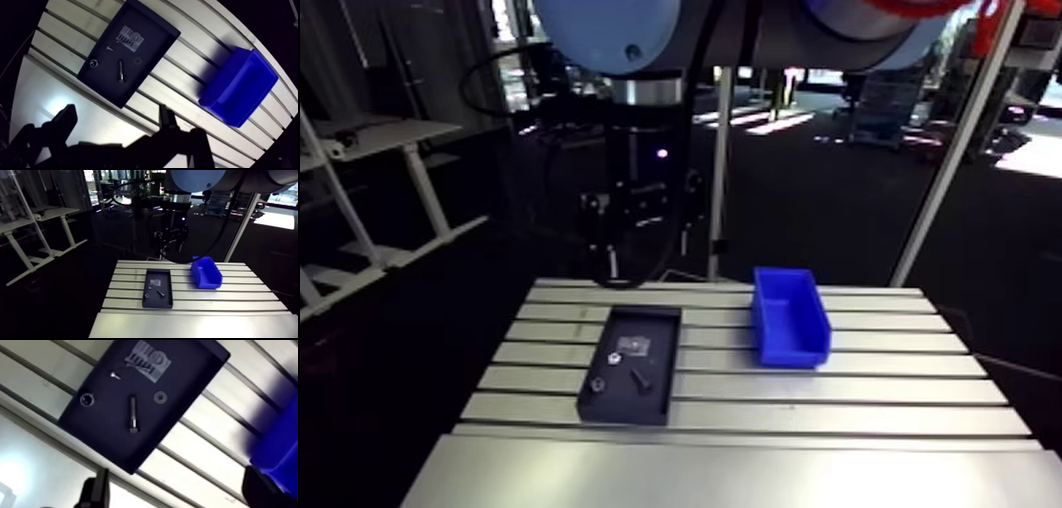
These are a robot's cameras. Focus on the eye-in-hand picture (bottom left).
Along the camera's viewing axis, the white label at (x=147, y=359) is 35 cm out.
Along the camera's viewing axis, the nut at (x=85, y=399) is 37 cm out.
Along the camera's viewing axis, the washer at (x=161, y=396) is 37 cm out.
Along the camera's viewing axis, the small screw at (x=115, y=375) is 35 cm out.
Along the camera's viewing axis, the black tray at (x=185, y=354) is 35 cm out.
Edge to edge, the white label at (x=147, y=359) spans 4 cm.
